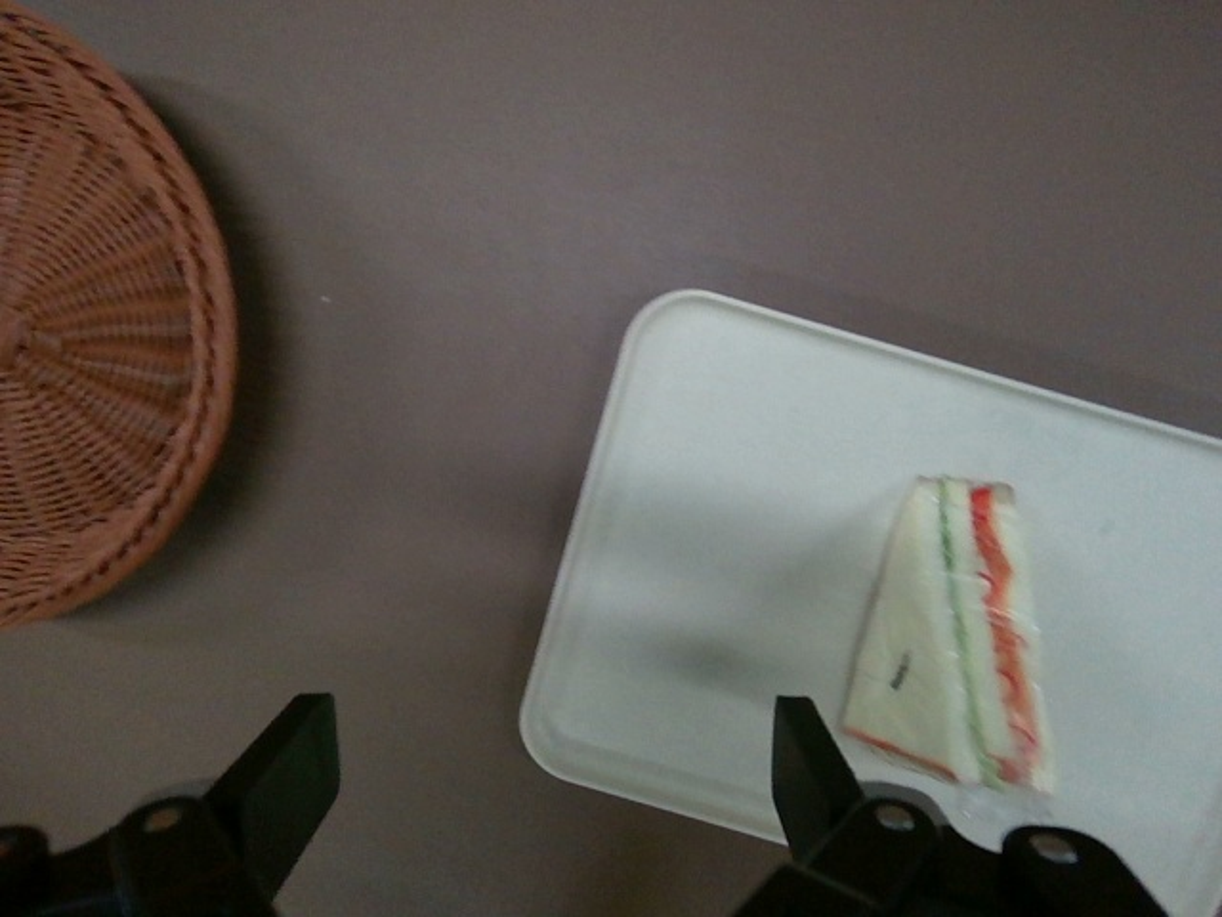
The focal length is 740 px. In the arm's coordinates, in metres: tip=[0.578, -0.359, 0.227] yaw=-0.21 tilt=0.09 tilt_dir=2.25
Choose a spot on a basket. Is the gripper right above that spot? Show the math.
Basket: pixel (117, 295)
Spot straight below the gripper: (619, 521)
Error right in the picture ~ -0.252 m
Error up in the picture ~ 0.118 m
Picture right, in the arm's axes = (cos(yaw), sin(yaw)) = (cos(-0.21), sin(-0.21)) = (0.978, -0.208)
Picture up, in the arm's axes = (-sin(yaw), cos(yaw)) = (0.208, 0.978)
Move = error right * picture right + error up * picture up = -0.252 * (0.978, -0.208) + 0.118 * (0.208, 0.978) = (-0.222, 0.168) m
Goal = tip + move = (0.578, -0.359) + (-0.222, 0.168) = (0.356, -0.191) m
Length of the move = sqrt((-0.222)**2 + 0.168**2) = 0.278 m
Lined up (within 0.02 m)? 0.278 >= 0.02, so no
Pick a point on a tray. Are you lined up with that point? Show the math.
Tray: pixel (766, 438)
Spot straight below the gripper: (619, 521)
Error right in the picture ~ 0.075 m
Error up in the picture ~ 0.043 m
Picture right, in the arm's axes = (cos(yaw), sin(yaw)) = (cos(-0.21), sin(-0.21)) = (0.978, -0.208)
Picture up, in the arm's axes = (-sin(yaw), cos(yaw)) = (0.208, 0.978)
Move = error right * picture right + error up * picture up = 0.075 * (0.978, -0.208) + 0.043 * (0.208, 0.978) = (0.082, 0.026) m
Goal = tip + move = (0.578, -0.359) + (0.082, 0.026) = (0.660, -0.333) m
Length of the move = sqrt(0.082**2 + 0.026**2) = 0.086 m
Lined up (within 0.02 m)? 0.086 >= 0.02, so no
